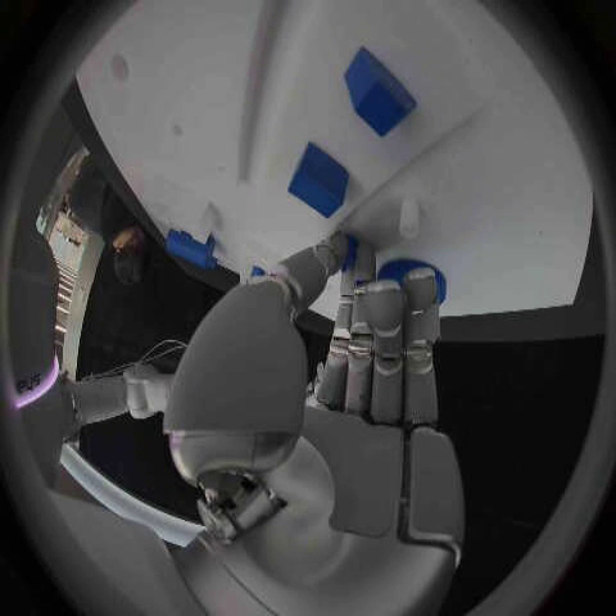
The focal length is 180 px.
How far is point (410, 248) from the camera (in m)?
0.099
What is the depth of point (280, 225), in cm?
12.3
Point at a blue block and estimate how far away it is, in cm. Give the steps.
Position in the image: (320, 180)
Edge pixels: (298, 165), (343, 197)
Span in the image = √((343 - 298)² + (197 - 165)²) = 55 px
Physical span ≈ 1.9 cm
Depth = focal length × physical span / span in the image = 180 × 1.9 / 55 = 6.2 cm
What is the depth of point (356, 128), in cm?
4.9
